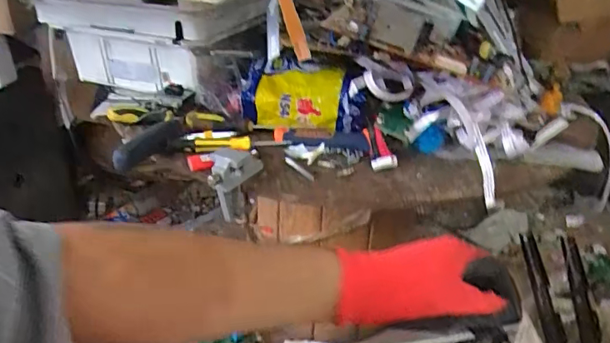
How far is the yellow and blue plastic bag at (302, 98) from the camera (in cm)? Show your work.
Edges: (240, 91), (366, 98)
Physical size ≈ 15.8 cm
Apparent size = √((366 - 240)² + (98 - 91)²) = 126 px
Focal length ≈ 510 px
Depth = focal length · physical size / apparent size = 510 · 15.8 / 126 = 64.0 cm
